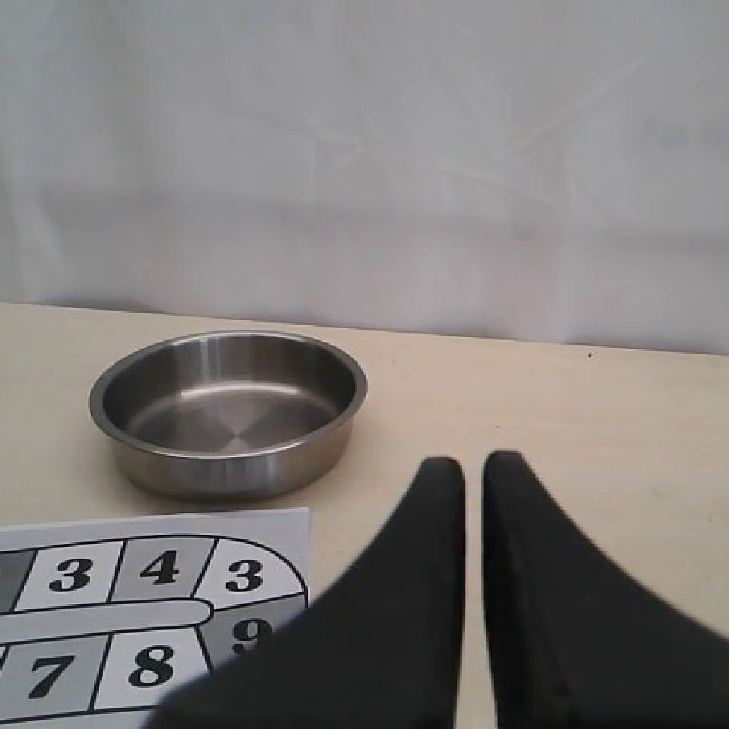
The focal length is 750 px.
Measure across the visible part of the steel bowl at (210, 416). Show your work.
Actual size ≈ 16.0 cm
Edge pixels: (91, 415), (354, 415)
Apparent size = 354 − 91 = 263 px
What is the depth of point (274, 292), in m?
0.718
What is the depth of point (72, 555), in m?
0.417
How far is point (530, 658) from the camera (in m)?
0.064
